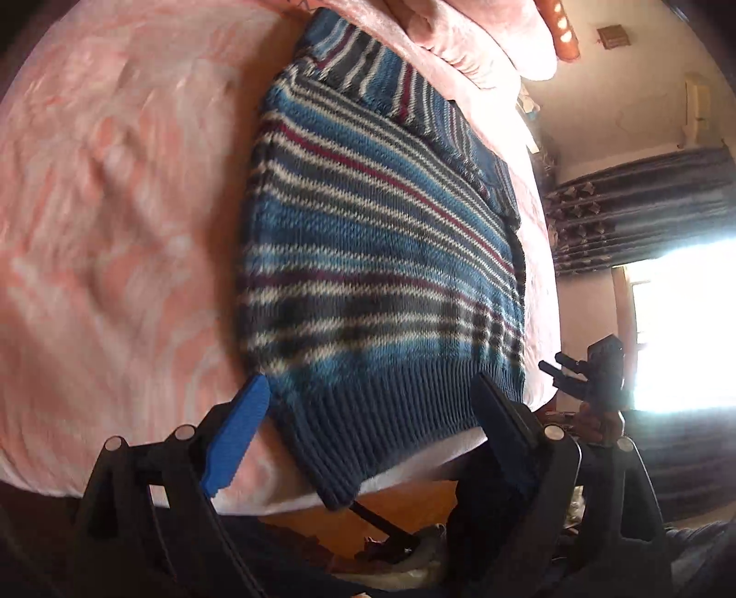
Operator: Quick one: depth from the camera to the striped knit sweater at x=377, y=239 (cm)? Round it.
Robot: 24
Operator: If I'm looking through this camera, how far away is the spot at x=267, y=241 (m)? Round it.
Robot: 0.17
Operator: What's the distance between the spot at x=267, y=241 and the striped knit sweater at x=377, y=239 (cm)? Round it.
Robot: 10
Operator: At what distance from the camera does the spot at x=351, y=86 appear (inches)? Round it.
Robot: 9
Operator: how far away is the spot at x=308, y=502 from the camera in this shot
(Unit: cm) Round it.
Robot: 17
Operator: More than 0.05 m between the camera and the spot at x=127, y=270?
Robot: yes
